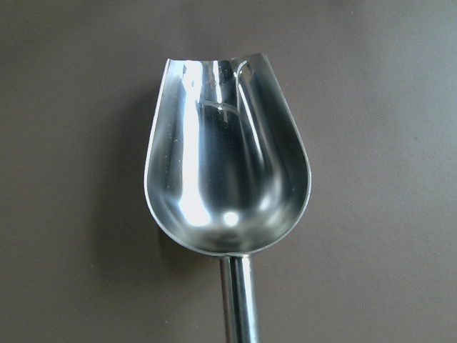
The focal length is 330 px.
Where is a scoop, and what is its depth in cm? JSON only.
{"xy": [227, 171], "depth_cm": 21.5}
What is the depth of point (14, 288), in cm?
21.4
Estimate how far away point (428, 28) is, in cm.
26.2
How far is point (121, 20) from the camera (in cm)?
25.4
